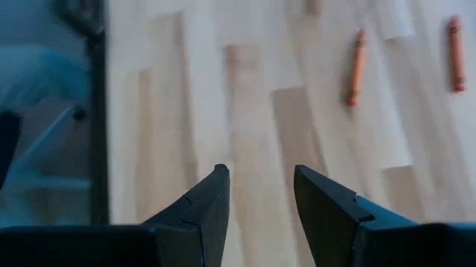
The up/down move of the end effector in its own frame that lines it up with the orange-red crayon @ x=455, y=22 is 7.9 centimetres up.
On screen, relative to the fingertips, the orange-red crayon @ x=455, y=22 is higher.
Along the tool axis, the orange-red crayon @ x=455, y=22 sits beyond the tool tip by 20.7 centimetres.
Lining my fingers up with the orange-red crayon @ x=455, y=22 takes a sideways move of 23.3 centimetres to the right.
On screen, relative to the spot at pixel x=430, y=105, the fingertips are lower.
